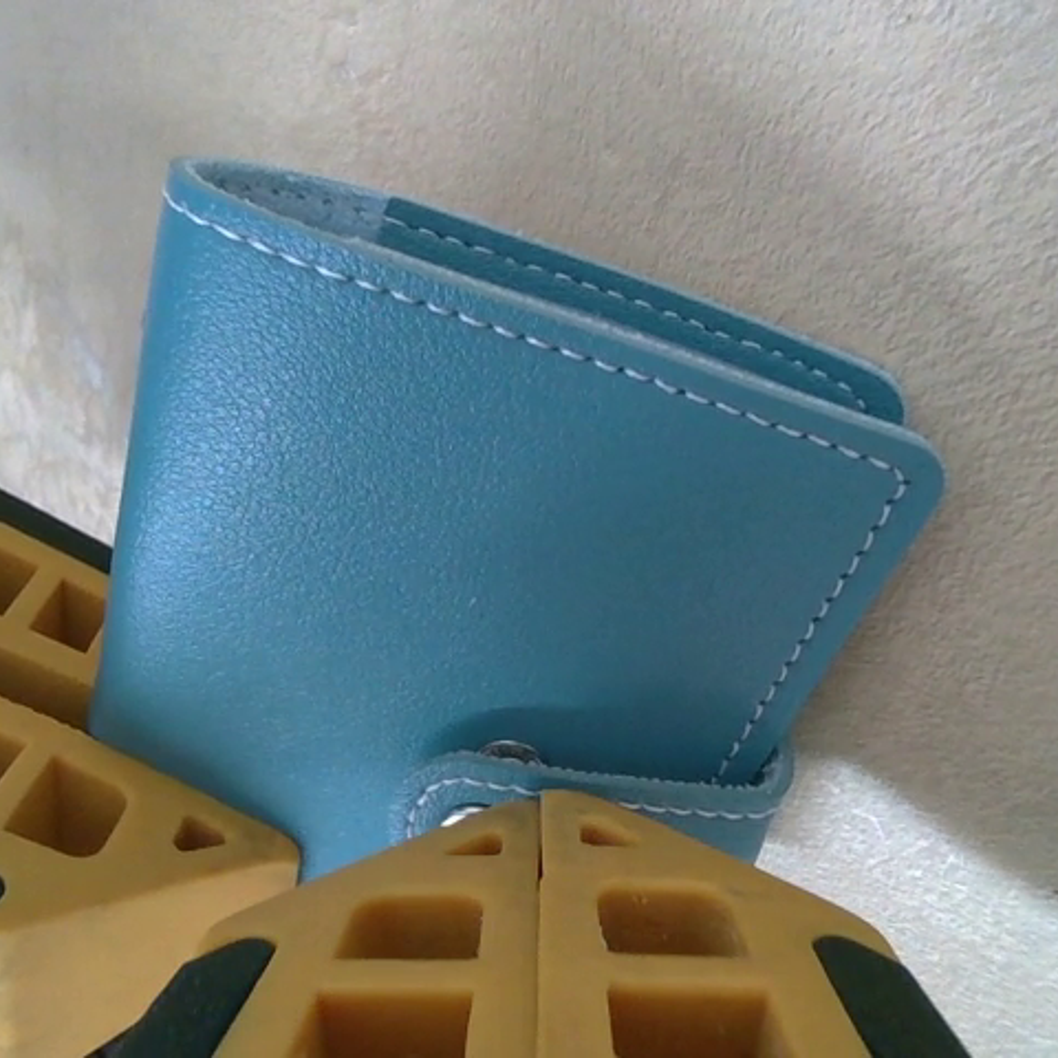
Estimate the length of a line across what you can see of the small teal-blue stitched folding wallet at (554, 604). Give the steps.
True size ≈ 7.2 cm
Opposite edges: (128, 462), (810, 689)
Size in pixels = sqrt((810 - 128)^2 + (689 - 462)^2) = 719 px
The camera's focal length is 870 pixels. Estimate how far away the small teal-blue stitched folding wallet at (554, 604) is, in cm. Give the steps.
Depth = focal length * true size / size in pixels = 870 * 7.2 / 719 = 8.7 cm
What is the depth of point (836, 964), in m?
0.06
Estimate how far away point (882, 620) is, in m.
0.09
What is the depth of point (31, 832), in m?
0.10
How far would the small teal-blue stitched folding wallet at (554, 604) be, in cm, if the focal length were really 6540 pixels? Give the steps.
Depth = focal length * true size / size in pixels = 6540 * 7.2 / 719 = 65.5 cm
